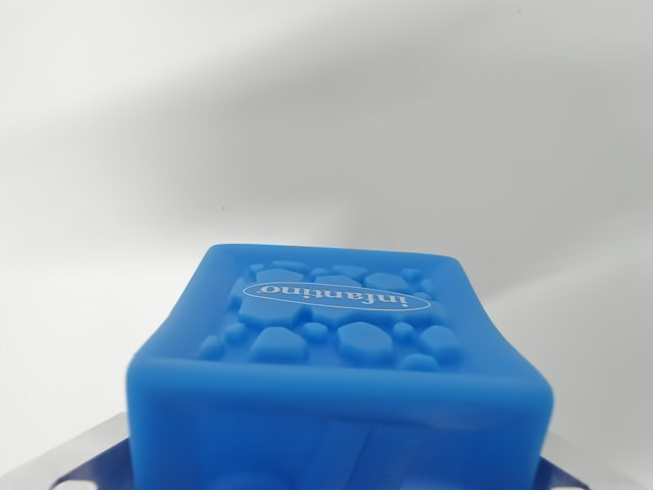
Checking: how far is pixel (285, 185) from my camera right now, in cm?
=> 16.6 centimeters
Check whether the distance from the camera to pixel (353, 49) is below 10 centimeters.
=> no
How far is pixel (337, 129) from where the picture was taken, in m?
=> 0.160 meters
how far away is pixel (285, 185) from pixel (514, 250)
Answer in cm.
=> 7.9 centimeters
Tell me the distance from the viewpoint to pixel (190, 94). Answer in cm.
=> 15.8 centimeters
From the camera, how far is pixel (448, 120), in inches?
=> 6.3 inches
